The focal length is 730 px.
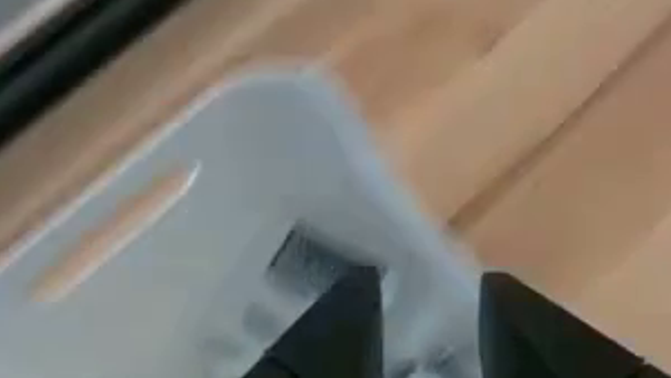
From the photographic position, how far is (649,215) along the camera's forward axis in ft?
0.819

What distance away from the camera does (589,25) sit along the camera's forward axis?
0.270 m

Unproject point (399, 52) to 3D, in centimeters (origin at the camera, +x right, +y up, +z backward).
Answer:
(2.5, 5.2, -27.4)

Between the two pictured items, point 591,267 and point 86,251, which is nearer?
point 86,251

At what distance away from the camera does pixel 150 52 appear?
28.3 centimetres

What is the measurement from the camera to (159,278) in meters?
0.242

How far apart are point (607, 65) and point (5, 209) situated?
22.9 centimetres

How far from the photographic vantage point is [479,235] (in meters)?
0.253

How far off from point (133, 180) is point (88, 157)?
93 millimetres

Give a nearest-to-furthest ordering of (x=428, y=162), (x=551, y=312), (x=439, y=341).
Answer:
(x=551, y=312), (x=439, y=341), (x=428, y=162)

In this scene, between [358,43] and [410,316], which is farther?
[358,43]

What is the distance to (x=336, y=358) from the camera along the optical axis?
0.076m

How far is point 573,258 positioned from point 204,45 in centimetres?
15.8

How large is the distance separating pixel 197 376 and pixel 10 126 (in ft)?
0.384

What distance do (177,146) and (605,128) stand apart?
6.11 inches

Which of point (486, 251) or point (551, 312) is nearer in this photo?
point (551, 312)

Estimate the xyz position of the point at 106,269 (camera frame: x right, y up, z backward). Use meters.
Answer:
(-0.066, -0.023, -0.213)

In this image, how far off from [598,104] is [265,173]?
126 mm

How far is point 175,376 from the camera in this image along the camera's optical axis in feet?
0.801

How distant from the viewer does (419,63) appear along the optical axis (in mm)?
272

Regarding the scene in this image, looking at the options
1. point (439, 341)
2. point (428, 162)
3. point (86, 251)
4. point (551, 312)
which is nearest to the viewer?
point (551, 312)

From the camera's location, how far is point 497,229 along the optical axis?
0.830ft

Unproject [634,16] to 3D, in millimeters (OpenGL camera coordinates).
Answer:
(114, 66, -269)
